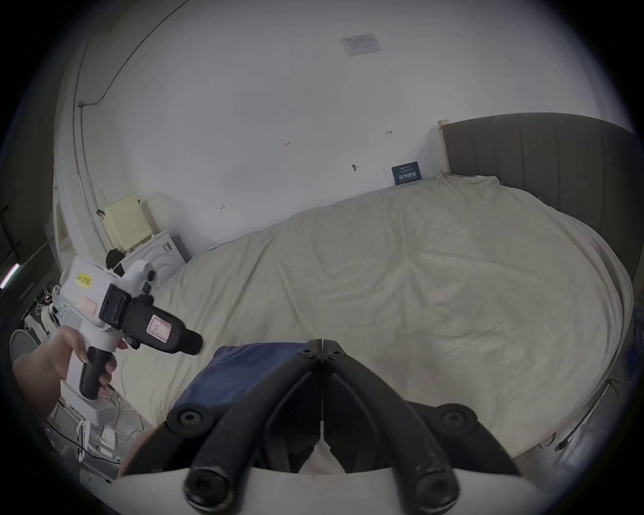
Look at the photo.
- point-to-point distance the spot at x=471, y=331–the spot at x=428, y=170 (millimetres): 1134
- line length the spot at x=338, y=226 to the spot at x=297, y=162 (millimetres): 630
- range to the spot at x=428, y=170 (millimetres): 1008
